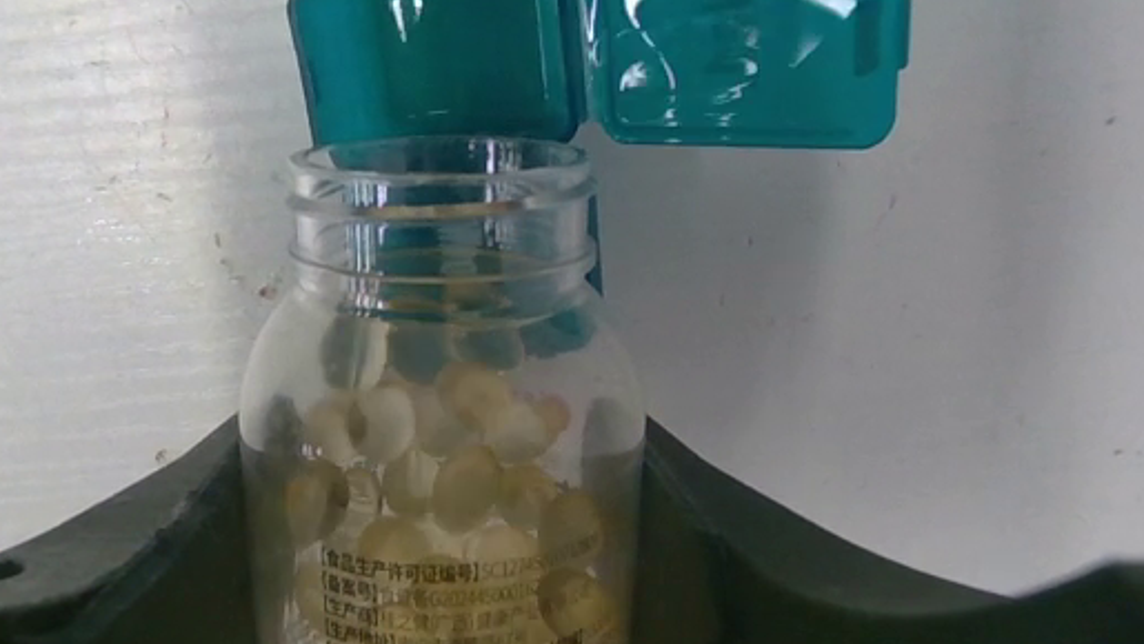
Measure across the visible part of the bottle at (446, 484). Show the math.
True span ≈ 4.7 cm
Opposite edges: (245, 484), (636, 484)
Span in the image = 636 − 245 = 391 px
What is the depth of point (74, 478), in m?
0.175
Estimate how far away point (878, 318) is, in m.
0.155
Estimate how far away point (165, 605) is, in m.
0.081
